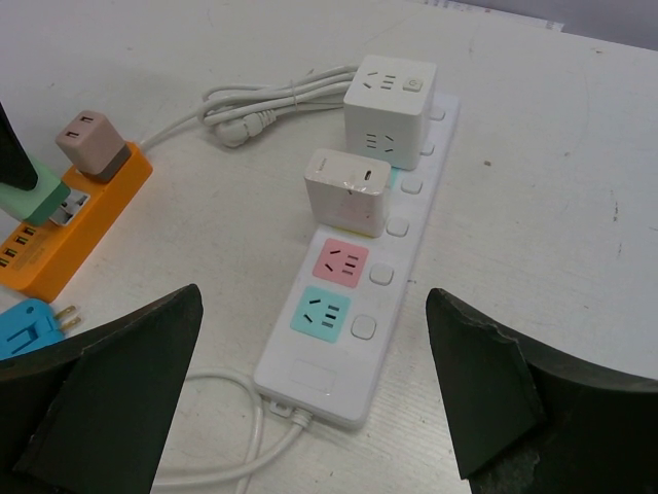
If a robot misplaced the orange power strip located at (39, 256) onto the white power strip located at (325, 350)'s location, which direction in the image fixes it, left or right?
left
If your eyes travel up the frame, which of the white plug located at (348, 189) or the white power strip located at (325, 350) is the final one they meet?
the white plug
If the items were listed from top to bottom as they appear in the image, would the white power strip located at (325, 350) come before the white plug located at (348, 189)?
no
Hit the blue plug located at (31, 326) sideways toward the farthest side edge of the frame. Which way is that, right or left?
right
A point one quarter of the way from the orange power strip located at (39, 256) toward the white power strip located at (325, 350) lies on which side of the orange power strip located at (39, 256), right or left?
right
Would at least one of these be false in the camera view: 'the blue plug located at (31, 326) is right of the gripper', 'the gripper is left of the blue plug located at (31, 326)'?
yes
